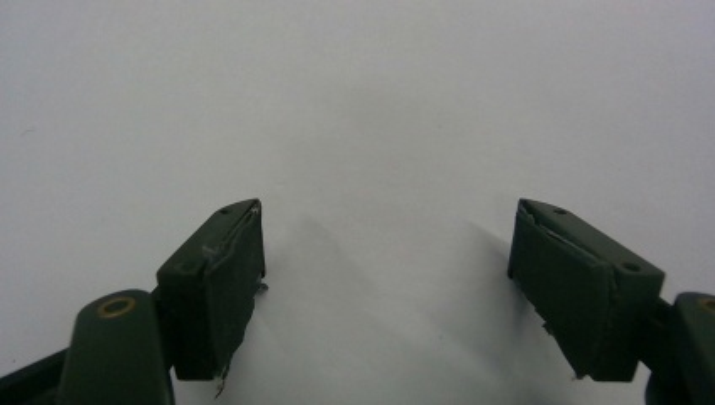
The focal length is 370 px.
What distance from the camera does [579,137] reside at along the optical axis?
13.1 cm

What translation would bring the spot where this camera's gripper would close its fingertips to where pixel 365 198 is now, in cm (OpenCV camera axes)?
(-0.6, -0.8, 0.6)

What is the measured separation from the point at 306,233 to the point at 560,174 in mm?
87

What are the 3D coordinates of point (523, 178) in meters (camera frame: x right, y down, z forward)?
(0.056, -0.008, 0.122)

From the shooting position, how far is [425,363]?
0.095 metres

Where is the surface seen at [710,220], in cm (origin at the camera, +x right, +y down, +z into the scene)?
(11.2, 0.6, 11.5)

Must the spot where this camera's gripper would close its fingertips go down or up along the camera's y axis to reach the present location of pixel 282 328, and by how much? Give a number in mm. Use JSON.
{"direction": "down", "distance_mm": 28}

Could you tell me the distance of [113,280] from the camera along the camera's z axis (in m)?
0.106

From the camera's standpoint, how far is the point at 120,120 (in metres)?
0.134

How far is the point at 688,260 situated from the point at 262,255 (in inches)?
4.97

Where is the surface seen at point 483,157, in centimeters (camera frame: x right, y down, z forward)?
(4.4, -1.5, 12.6)

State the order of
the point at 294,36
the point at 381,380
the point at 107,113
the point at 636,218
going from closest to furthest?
the point at 381,380 < the point at 636,218 < the point at 107,113 < the point at 294,36

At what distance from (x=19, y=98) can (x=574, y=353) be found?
19.8 centimetres

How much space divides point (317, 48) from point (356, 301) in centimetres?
10.7

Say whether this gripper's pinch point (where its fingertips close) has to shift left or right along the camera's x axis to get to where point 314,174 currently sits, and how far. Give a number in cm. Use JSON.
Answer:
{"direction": "left", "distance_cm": 2.3}

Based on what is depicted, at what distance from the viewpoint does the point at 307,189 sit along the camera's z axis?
0.395ft

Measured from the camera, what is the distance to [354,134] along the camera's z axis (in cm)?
13.1

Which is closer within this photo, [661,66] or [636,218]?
[636,218]

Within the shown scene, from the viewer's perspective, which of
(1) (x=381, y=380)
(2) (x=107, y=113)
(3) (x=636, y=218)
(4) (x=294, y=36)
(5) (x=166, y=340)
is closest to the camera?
(5) (x=166, y=340)

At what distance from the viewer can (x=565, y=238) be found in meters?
0.073

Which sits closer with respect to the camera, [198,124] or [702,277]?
[702,277]

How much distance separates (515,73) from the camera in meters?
0.146

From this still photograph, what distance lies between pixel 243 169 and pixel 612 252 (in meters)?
0.105

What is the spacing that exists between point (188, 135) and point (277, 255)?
0.058 m

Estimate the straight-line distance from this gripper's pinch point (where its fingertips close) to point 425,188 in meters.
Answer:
0.019

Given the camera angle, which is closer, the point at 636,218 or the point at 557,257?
the point at 557,257

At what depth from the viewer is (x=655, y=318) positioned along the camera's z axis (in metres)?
0.062
